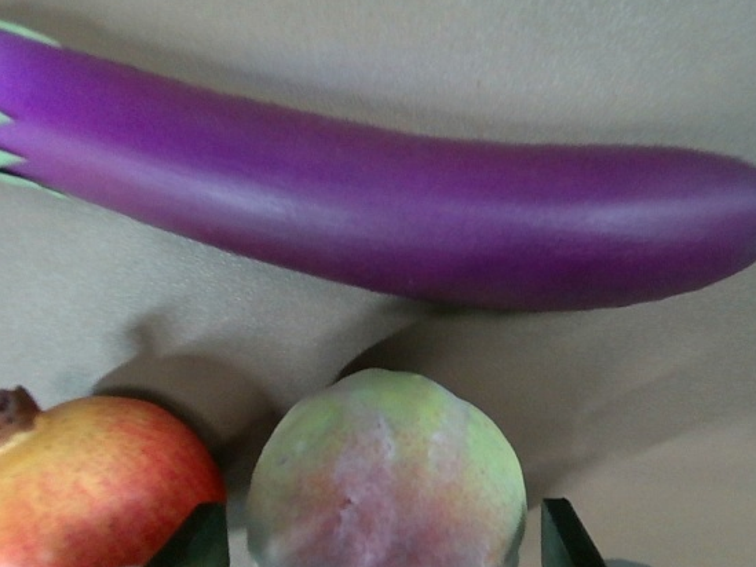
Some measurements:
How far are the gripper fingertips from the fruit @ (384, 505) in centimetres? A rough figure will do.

About 4 cm

